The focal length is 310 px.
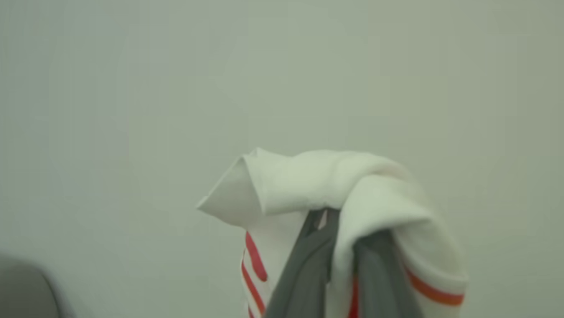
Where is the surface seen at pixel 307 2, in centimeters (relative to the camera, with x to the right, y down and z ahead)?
(3.9, -23.2, 46.7)

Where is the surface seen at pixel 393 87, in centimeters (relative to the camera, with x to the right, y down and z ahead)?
(16.4, -10.5, 43.7)

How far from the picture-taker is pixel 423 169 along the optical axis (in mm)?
442

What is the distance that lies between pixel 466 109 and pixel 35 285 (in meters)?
1.166

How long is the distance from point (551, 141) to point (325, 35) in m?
0.346

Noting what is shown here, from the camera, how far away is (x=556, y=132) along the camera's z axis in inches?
13.54

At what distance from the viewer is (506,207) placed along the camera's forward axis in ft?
1.286

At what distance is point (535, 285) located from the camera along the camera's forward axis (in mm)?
388

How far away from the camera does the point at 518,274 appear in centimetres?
39.9

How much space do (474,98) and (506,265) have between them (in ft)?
0.836

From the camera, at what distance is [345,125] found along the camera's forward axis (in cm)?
48.3

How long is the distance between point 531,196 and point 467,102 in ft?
0.521

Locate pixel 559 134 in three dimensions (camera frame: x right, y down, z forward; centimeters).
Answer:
(35.6, -3.3, 34.3)

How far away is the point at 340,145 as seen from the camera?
0.487m

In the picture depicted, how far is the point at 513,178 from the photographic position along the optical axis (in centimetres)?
38.1

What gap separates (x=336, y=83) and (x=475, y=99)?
0.661 feet

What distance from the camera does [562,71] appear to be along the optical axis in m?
0.328
